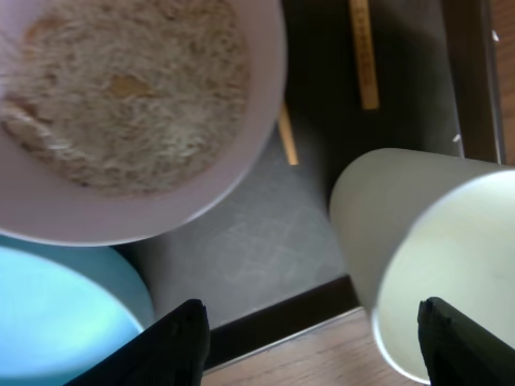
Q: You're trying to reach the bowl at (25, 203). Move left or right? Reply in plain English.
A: Compared with the jaws, the bowl at (25, 203) is off to the left.
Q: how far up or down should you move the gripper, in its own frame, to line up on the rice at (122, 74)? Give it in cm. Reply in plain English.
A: The up/down offset of the rice at (122, 74) from the tool axis, in the tool frame, is 5.6 cm up.
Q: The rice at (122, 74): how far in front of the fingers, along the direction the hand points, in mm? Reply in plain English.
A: Ignoring sideways offset, the rice at (122, 74) is ahead of the fingertips along the tool axis by 62 mm.
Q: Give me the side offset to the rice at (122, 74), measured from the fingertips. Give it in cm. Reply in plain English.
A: Relative to the jaws, the side-to-side position of the rice at (122, 74) is 6.8 cm left.
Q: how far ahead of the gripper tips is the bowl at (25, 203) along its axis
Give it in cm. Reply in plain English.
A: Projected onto the approach axis, the distance from the fingertips to the bowl at (25, 203) comes to 3.1 cm.
